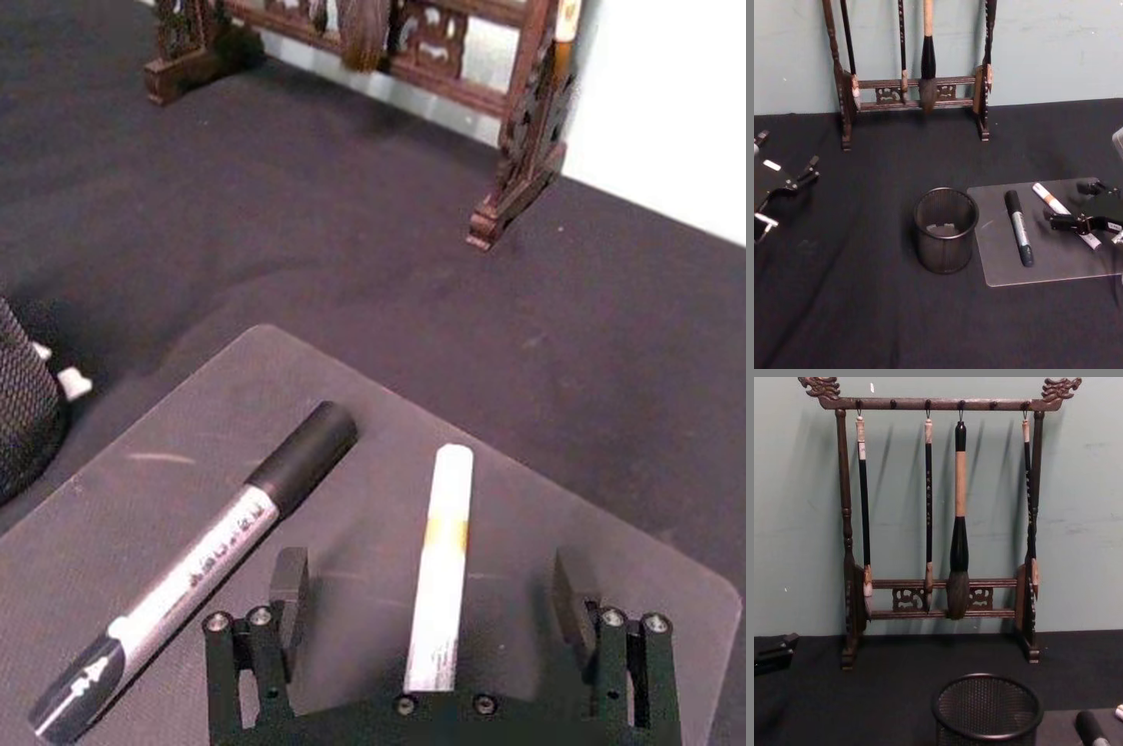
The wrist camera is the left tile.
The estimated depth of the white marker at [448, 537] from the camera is 0.203 meters.
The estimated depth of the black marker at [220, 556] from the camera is 0.203 meters.
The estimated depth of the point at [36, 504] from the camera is 0.231 meters.
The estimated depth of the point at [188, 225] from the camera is 0.338 meters.
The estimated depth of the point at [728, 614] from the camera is 0.206 meters.
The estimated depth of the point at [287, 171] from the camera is 0.374 meters.
